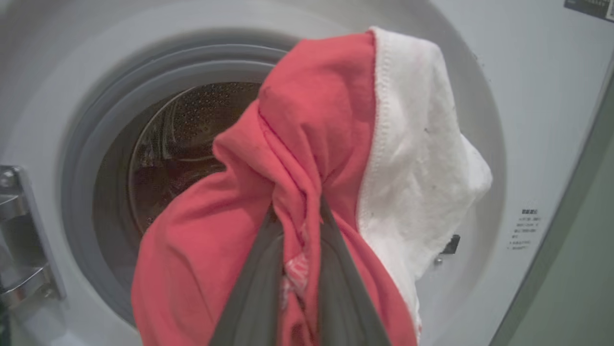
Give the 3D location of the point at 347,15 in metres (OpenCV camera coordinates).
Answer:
(0.030, -0.110, 0.171)

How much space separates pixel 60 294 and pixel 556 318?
609 mm

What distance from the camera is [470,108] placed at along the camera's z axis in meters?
0.20

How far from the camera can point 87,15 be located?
0.15 meters

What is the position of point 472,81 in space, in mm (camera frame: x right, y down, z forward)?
(134, -68, 185)

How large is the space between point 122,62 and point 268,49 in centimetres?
10.9

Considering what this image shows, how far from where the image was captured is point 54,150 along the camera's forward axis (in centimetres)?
18.4

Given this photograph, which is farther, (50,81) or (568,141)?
(568,141)

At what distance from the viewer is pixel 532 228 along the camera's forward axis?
9.10 inches

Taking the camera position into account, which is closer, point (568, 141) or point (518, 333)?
point (568, 141)

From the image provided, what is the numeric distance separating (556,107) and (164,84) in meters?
0.33

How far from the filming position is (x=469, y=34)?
0.554ft

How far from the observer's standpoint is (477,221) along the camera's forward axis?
23.7 cm

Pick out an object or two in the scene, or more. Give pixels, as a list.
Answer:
- red garment (307,119)

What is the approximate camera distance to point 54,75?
16.5 centimetres

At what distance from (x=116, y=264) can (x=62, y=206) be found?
0.08 m

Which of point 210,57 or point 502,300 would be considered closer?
point 210,57

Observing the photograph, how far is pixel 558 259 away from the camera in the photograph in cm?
25.9
